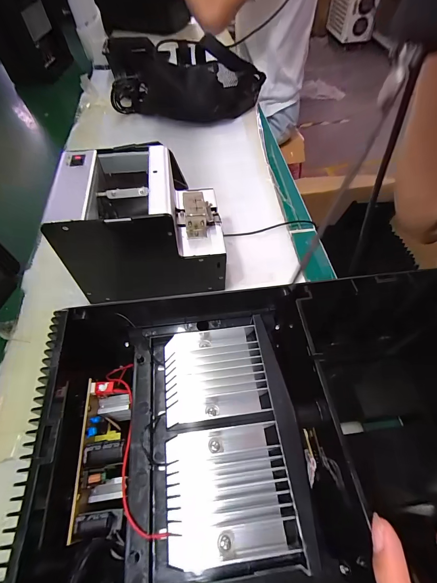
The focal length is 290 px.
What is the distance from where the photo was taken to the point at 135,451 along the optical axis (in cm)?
20.1

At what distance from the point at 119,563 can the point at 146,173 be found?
0.383 m

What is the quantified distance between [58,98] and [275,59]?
2.362ft

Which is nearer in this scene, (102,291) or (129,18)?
(102,291)

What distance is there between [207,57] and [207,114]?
0.106 m

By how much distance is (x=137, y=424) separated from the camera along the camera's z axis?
0.211 meters

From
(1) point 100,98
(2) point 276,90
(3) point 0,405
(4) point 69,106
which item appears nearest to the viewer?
(3) point 0,405

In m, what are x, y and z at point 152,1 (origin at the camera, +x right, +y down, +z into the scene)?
(-0.220, -0.972, 0.960)

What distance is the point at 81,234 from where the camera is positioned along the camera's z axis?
0.921ft

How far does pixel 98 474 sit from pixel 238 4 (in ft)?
3.630

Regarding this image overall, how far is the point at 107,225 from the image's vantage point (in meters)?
0.277

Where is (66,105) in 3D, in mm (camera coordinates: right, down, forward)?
(-498, -611, 939)

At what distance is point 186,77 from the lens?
58.8 cm

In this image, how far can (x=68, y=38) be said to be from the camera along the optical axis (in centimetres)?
104.2

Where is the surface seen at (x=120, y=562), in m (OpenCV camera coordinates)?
(-0.073, 0.203, 0.214)

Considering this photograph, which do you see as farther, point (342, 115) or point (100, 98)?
point (342, 115)

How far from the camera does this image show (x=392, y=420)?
0.299 m

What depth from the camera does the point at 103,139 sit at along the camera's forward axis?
61.4cm

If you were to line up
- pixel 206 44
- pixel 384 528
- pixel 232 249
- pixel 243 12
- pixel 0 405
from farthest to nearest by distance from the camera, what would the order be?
pixel 243 12, pixel 206 44, pixel 232 249, pixel 0 405, pixel 384 528

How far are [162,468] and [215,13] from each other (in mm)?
1094

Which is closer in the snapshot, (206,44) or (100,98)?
(206,44)

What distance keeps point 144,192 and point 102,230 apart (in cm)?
7.1

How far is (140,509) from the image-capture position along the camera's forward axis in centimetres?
18.3
